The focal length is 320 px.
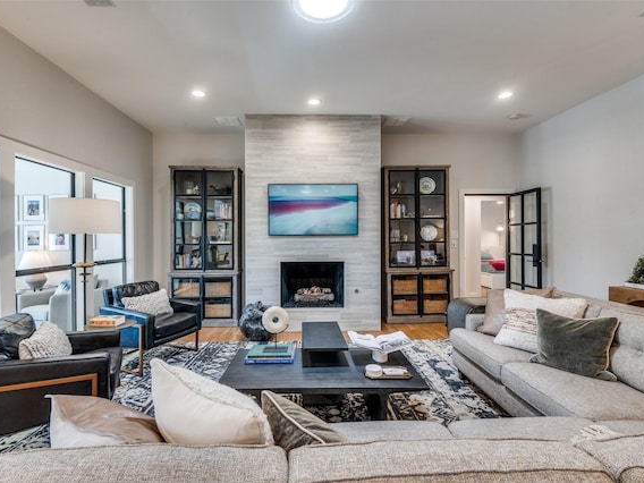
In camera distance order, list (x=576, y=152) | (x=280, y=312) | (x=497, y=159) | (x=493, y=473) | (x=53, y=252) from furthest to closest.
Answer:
(x=497, y=159) → (x=576, y=152) → (x=53, y=252) → (x=280, y=312) → (x=493, y=473)

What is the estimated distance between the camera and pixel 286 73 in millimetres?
3112

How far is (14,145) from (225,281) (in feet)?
8.76

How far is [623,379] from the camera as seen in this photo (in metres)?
1.83

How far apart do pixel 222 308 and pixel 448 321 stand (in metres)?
2.98

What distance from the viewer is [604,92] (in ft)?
12.2

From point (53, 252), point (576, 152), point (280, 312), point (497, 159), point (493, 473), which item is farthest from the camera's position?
point (497, 159)

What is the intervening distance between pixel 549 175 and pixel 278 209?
3.84 meters

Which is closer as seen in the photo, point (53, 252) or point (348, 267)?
point (53, 252)

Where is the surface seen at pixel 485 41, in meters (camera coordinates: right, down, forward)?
(1.34, -1.65, 2.66)

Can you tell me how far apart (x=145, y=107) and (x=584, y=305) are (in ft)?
15.8

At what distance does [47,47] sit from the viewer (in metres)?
2.59

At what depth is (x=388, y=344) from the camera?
221 cm

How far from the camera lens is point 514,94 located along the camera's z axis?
3.74m

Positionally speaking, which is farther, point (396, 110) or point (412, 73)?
point (396, 110)

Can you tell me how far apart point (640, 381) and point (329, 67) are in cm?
316

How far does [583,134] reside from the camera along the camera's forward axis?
4.04 metres

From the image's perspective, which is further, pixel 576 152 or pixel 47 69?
pixel 576 152

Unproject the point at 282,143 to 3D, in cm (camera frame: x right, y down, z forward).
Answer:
(-53, -132, 425)

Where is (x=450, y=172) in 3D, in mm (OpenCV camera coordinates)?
(2083, -1113, 5238)

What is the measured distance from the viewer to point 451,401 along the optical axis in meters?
2.38

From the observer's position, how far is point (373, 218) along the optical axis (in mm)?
4358

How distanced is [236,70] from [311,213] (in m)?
1.91
